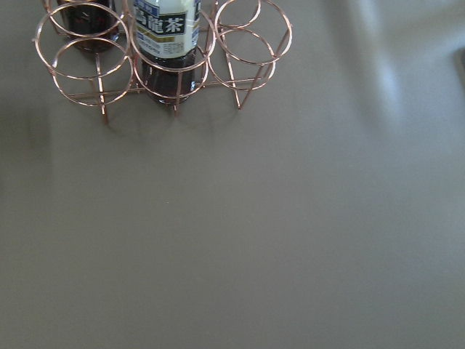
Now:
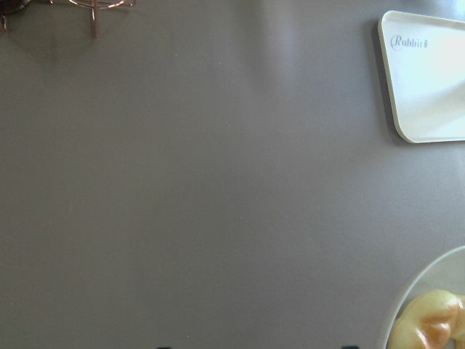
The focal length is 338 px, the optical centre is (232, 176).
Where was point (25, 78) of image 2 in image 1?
[195, 150]
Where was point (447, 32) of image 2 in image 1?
out of view
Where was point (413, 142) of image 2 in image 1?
out of view
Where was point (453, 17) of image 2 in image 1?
out of view
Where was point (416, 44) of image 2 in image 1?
out of view
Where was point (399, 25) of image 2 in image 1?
out of view
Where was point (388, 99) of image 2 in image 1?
out of view
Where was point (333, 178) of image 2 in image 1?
out of view
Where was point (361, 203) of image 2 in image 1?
out of view
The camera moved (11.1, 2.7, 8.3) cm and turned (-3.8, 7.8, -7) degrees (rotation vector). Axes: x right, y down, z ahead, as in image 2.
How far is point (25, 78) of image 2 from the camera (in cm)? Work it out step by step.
Match in image 1: (195, 150)
Lens distortion: small
Without the rotation = (195, 150) rotated by (3.8, -7.8, 7) degrees = (152, 119)
Shift in x = 152 - 25 = 127 px
Pixels from centre = 152 - 232 = -80 px
Depth = (focal length * move right - pixels from centre * move ahead) / shift = (338 * 11.1 - (-80) * 8.3) / 127 = (3751.8 - (-664)) / 127 = 4415.8 / 127 = 34.8 cm
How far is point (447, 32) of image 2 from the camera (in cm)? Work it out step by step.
Match in image 1: out of view, so can't triangulate
Depth by eye: about 60.1 cm
